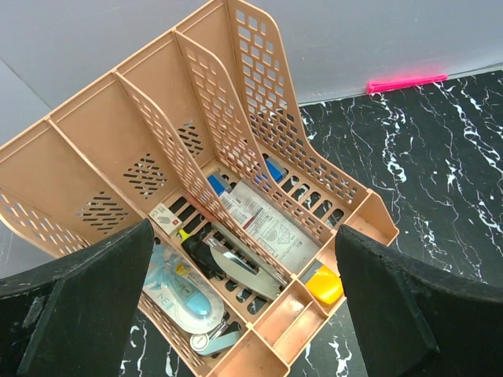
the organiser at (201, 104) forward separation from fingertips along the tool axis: 28.4 cm.
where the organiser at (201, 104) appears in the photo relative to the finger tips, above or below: Above.
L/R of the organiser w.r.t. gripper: Left.
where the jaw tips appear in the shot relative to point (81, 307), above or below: Above.
